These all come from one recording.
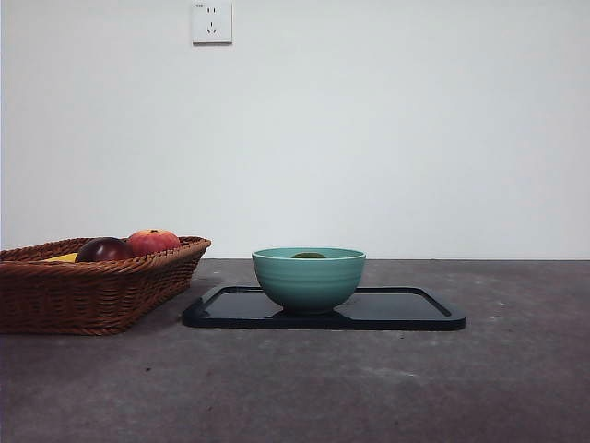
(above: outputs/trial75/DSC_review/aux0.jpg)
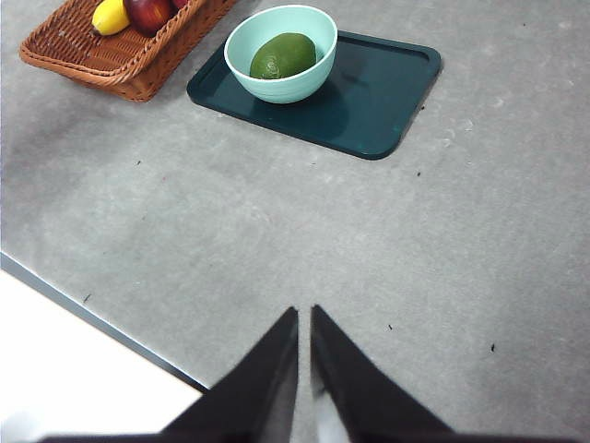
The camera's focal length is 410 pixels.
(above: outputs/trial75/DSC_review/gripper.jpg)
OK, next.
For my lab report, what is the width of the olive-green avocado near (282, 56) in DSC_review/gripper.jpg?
Looks like 6.4 centimeters.
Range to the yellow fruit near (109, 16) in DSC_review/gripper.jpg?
55.0 centimeters, roughly.
